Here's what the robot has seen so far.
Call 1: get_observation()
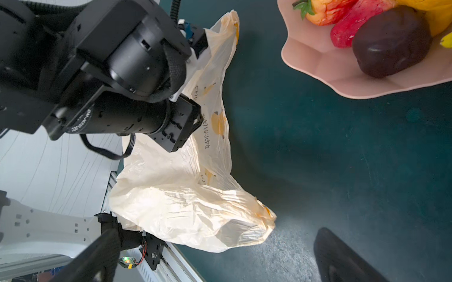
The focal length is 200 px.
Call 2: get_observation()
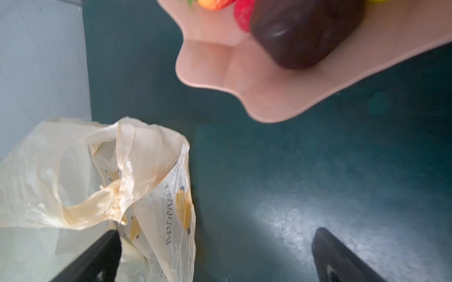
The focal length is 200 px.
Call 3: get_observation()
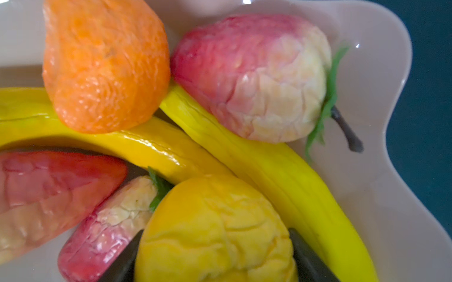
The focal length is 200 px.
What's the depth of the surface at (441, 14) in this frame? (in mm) 139
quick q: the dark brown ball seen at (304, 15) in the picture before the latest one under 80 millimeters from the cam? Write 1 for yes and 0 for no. 0
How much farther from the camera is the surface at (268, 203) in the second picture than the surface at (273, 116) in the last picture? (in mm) 130
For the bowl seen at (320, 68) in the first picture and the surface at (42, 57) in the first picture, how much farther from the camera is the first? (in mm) 131
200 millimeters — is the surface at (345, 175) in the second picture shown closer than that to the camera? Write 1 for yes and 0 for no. 1
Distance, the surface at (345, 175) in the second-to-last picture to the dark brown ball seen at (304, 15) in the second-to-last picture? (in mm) 114
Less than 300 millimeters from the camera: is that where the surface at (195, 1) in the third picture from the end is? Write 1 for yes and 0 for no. 0
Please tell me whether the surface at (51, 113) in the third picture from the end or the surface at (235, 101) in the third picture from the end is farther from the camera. surface at (235, 101) in the third picture from the end
